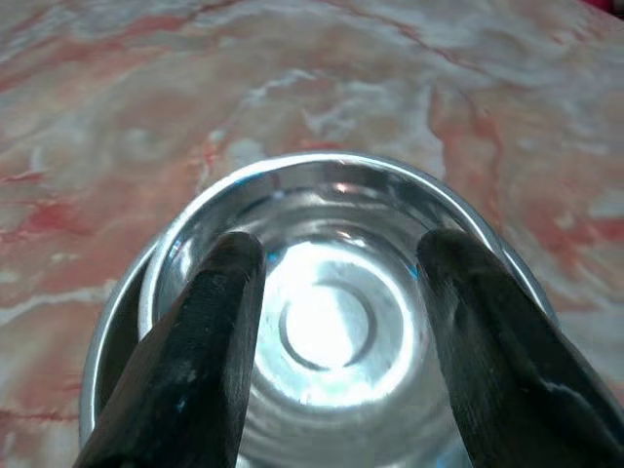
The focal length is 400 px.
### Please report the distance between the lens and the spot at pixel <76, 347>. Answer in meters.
0.202m.

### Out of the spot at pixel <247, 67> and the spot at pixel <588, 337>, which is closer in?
The spot at pixel <588, 337>.

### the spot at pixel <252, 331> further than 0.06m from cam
Yes.

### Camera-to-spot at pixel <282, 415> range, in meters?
0.171m.

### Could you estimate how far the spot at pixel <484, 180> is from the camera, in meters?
0.255m.

